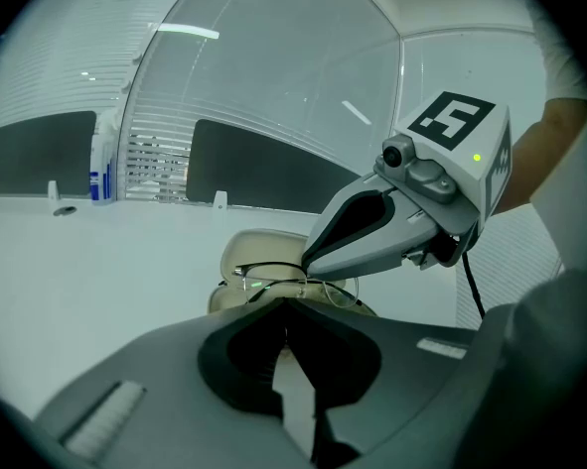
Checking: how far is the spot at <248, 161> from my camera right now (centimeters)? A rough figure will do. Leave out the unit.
43
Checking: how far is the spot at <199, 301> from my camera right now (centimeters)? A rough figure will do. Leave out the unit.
14
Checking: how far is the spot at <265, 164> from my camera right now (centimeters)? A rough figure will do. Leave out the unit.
46
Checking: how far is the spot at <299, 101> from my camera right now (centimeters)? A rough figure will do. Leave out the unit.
45
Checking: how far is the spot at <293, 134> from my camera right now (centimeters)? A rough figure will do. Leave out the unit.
50
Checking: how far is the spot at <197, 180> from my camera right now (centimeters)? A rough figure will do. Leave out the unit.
37
